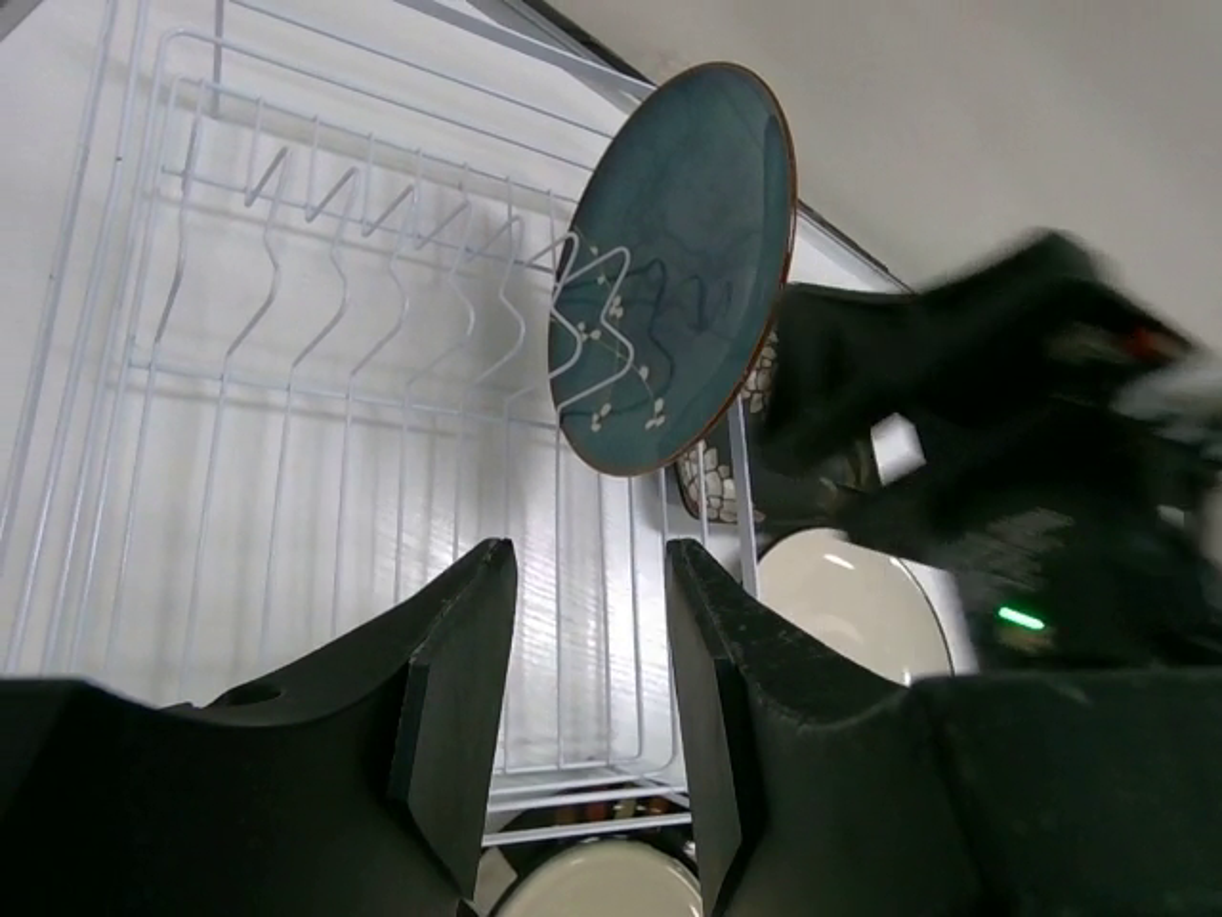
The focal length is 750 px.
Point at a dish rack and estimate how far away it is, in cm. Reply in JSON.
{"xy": [287, 383], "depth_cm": 39.7}
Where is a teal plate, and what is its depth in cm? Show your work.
Location: (678, 258)
Opposite edges: (601, 470), (739, 67)
Size in pixels = √((739 − 601)² + (470 − 67)²) = 426 px
Physical size ≈ 20.5 cm
Depth = focal length × physical size / size in pixels = 750 × 20.5 / 426 = 36.1 cm
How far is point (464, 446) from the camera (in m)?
0.44
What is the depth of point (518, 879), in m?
0.38
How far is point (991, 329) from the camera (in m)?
0.18
